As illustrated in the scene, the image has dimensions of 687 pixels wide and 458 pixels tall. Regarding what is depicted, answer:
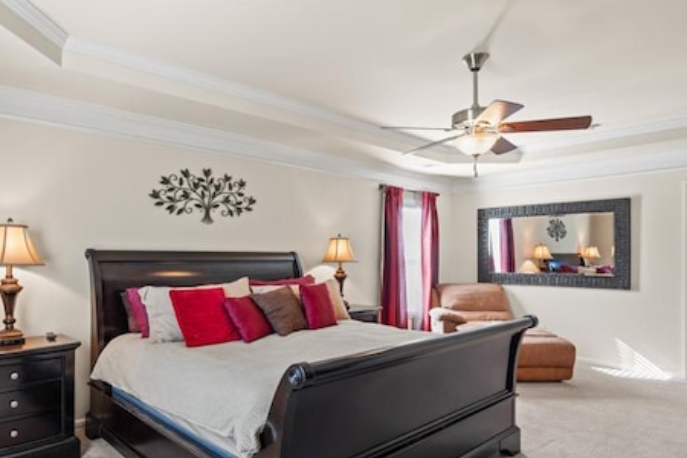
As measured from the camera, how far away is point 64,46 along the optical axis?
9.18 ft

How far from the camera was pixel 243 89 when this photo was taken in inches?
144

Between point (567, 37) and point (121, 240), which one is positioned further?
point (121, 240)

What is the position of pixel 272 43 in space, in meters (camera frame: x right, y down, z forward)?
(-0.46, -1.15, 2.97)

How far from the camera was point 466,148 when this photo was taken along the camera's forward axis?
3.30 meters

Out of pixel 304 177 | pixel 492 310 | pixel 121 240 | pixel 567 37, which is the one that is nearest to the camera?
pixel 567 37

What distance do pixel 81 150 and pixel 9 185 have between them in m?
0.57

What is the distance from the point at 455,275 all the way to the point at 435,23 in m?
4.91

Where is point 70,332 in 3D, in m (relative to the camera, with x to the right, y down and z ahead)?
(-2.07, 0.78, 3.30)

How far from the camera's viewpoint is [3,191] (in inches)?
120

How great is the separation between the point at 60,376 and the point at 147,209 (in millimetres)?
1513

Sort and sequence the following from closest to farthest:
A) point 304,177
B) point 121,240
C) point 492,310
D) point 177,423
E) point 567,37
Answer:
point 177,423, point 567,37, point 121,240, point 304,177, point 492,310

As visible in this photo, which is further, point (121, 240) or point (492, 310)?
point (492, 310)

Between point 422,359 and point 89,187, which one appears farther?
point 89,187

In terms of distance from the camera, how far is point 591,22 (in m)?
2.88

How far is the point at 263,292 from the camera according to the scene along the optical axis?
354 centimetres

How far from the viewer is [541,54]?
3.28 m

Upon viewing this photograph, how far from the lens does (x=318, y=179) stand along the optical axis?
5.29 meters

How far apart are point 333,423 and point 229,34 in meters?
2.27

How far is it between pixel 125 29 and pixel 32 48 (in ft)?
1.70

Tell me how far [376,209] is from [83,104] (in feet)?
11.7

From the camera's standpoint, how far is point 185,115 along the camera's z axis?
12.2 feet

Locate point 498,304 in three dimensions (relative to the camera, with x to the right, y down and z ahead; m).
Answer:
(2.02, 1.02, 6.37)
